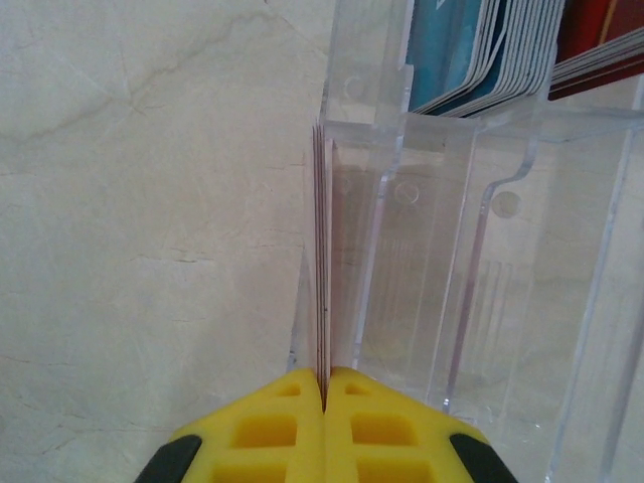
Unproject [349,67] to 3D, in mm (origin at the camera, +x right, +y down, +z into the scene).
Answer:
(12, -67, 150)

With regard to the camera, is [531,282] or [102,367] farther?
[102,367]

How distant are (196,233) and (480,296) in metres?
0.118

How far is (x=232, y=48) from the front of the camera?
0.158 metres

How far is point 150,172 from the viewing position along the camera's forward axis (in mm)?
170

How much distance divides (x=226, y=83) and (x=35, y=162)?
0.323ft

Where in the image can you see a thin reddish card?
[321, 252]

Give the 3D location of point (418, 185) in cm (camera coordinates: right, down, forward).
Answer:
(3.8, -2.2, 15.0)

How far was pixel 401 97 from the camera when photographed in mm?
148

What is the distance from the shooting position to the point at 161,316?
17.6cm

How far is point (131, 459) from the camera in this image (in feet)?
0.617

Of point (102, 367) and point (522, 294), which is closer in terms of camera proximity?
point (522, 294)

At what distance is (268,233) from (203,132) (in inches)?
1.97

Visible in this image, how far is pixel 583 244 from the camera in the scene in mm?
142

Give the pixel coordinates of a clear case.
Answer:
[483,262]

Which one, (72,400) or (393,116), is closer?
(393,116)

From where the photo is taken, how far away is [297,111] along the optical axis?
15.6cm

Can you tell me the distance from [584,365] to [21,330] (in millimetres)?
248

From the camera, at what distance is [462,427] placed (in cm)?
6.5
